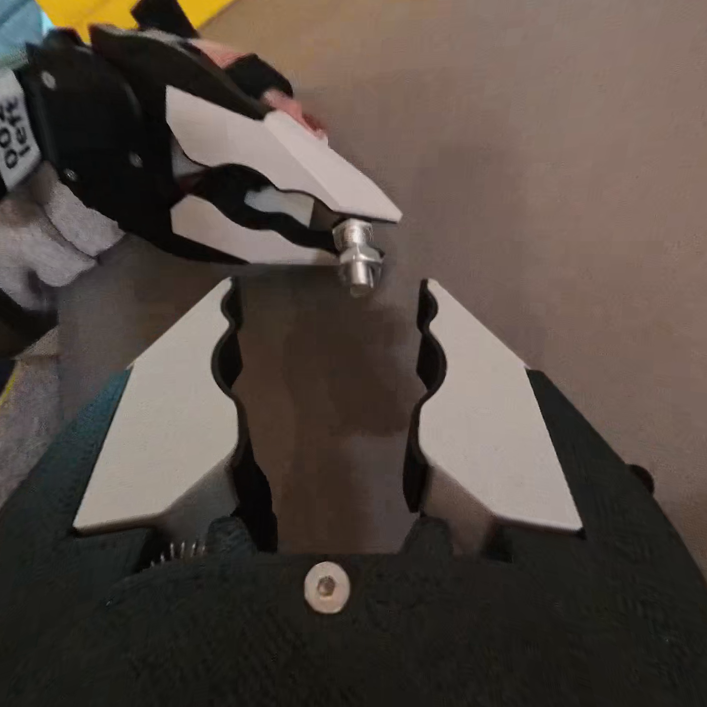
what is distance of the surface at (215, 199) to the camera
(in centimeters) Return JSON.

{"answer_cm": 16.6}

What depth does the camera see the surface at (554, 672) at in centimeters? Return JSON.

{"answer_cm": 4.8}

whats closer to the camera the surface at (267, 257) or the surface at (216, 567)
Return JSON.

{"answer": "surface at (216, 567)"}

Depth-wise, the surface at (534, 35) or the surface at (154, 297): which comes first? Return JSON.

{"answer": "surface at (534, 35)"}

